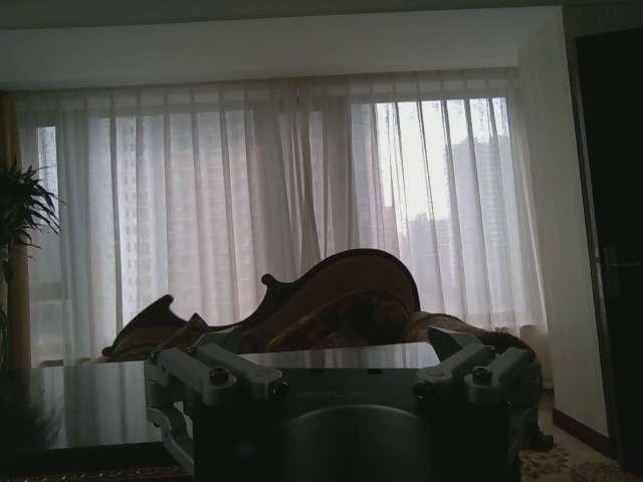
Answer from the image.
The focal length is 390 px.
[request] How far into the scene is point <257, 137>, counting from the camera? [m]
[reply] 2.77 meters.
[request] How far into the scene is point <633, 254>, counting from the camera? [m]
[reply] 1.72 meters.
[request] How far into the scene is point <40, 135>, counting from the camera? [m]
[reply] 2.73 meters.
